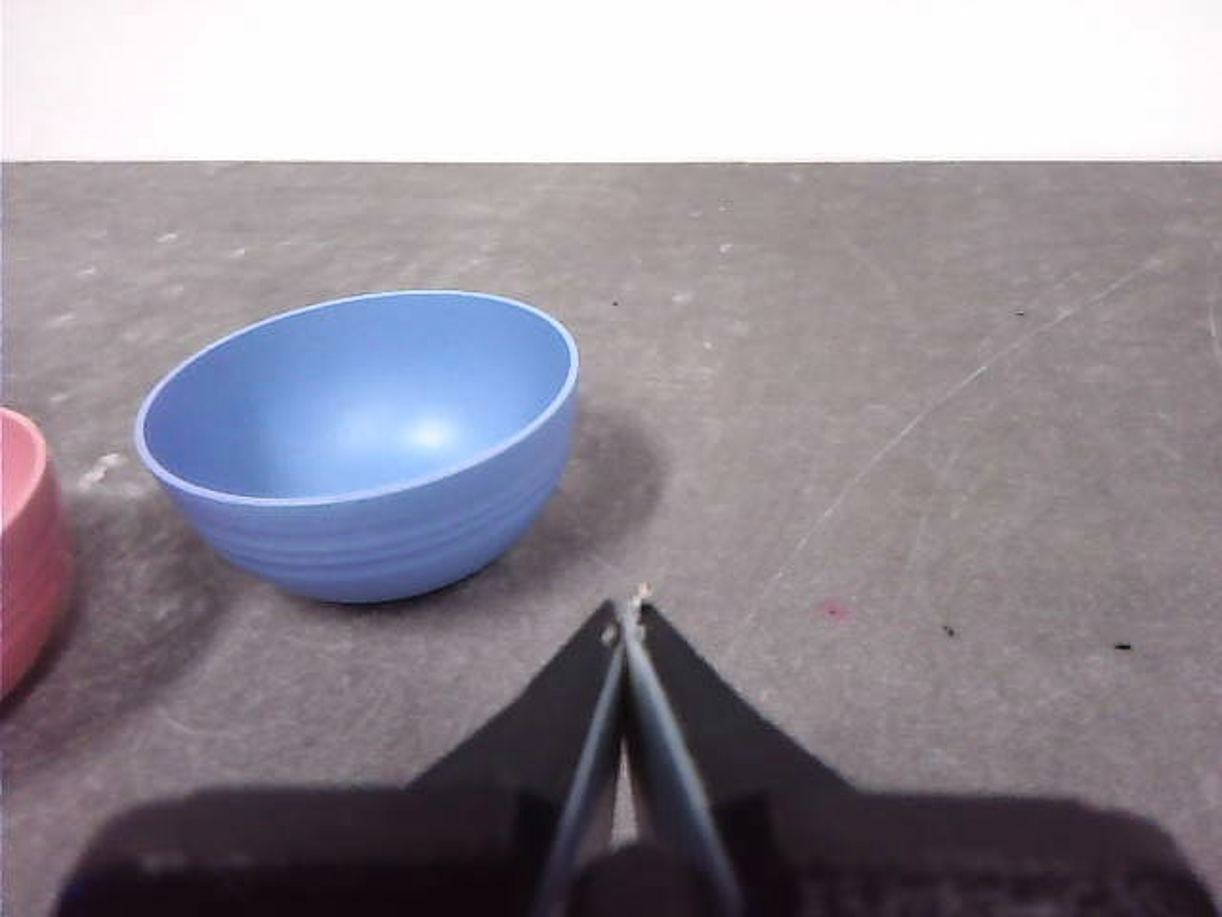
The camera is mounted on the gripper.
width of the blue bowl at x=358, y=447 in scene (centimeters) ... 13.5
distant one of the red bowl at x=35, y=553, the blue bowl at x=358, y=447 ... blue bowl
